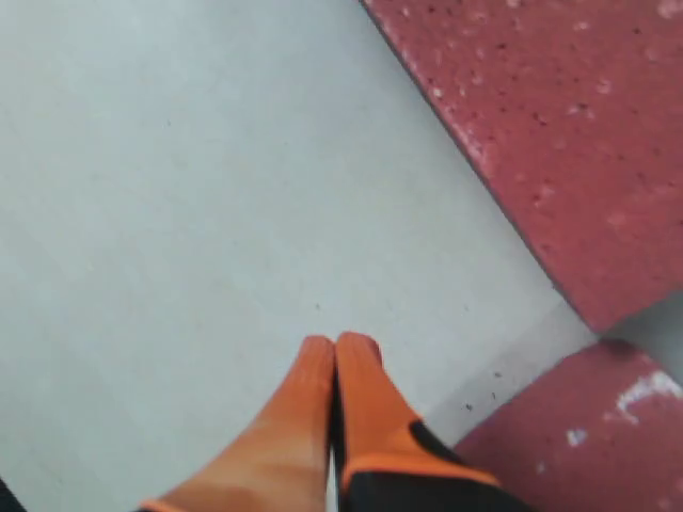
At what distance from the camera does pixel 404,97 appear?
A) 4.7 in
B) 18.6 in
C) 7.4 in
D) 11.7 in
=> C
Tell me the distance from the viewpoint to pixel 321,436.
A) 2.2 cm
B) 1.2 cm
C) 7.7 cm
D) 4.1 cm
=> C
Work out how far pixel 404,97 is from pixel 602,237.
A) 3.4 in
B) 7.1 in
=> A
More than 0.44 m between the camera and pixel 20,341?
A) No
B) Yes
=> A
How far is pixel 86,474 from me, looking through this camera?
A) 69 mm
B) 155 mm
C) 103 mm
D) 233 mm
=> D
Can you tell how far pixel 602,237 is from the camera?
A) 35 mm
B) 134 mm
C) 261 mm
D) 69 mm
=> B
